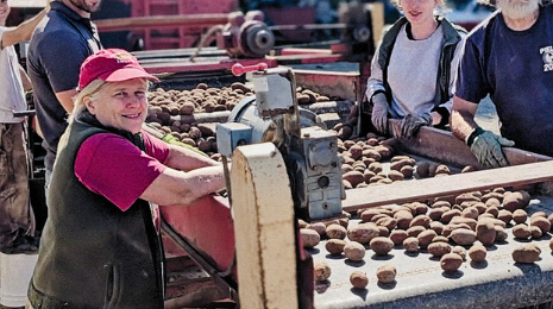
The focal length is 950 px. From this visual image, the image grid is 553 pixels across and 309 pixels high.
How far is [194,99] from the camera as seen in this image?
19.2 ft

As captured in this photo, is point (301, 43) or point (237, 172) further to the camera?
point (301, 43)

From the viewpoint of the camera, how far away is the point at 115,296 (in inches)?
132

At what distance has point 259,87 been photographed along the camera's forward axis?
2828 millimetres

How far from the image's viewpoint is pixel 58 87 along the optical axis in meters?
4.34

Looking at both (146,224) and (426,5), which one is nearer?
(146,224)

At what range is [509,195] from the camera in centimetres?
376

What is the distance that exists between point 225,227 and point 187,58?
4.41 m

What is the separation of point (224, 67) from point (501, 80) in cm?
283

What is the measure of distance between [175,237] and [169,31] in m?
6.63

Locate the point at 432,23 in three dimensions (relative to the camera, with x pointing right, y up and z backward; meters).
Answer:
(0.85, 0.72, -5.18)

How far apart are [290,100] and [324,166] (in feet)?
0.80

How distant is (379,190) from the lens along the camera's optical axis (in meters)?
2.96

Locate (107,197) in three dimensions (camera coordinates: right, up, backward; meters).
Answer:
(-0.56, -0.15, -3.26)

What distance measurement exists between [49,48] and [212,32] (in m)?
3.76

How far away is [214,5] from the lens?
12.2 metres

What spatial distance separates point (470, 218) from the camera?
361 cm

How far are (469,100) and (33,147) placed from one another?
124 inches

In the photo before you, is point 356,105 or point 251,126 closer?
point 251,126

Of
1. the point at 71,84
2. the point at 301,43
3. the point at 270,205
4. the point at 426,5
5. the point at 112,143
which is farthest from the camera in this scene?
the point at 301,43

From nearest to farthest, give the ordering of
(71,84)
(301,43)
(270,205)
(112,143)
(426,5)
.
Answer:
(270,205) < (112,143) < (71,84) < (426,5) < (301,43)

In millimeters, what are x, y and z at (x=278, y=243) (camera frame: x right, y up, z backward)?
(8, -245, -2654)

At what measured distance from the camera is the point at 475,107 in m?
4.48
